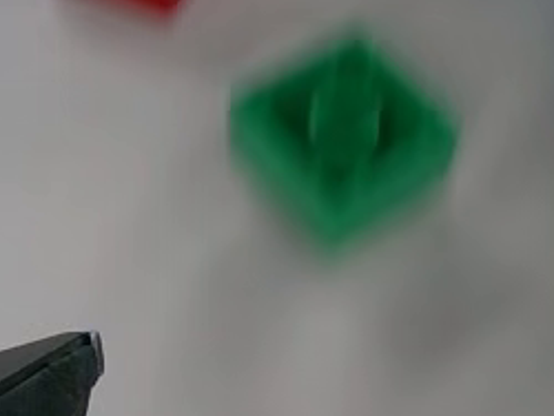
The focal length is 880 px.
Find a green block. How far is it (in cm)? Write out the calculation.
Location: (342, 136)
Edges: (268, 194), (409, 80)
Apparent span = √((409 - 268)² + (194 - 80)²) = 181 px
True span ≈ 4.1 cm
Distance = focal length × true span / apparent span = 880 × 4.1 / 181 = 19.9 cm
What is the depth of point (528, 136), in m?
0.209
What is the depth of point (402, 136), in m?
0.193
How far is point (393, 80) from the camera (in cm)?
19.7
